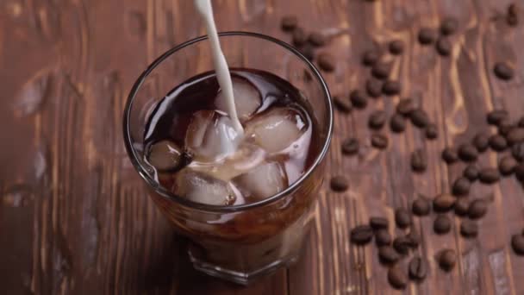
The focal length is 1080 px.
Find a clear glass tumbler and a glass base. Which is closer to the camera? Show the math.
Clear glass tumbler: at (244, 223), depth ≈ 44.3 cm
Glass base: at (238, 274), depth ≈ 50.2 cm
Depths: 44.3 < 50.2
Closer: clear glass tumbler
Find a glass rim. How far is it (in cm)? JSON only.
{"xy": [223, 207], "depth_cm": 42.9}
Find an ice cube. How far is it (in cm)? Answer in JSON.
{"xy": [203, 188], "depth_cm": 45.0}
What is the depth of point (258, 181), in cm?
45.0
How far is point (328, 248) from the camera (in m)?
0.515
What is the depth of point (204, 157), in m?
0.461
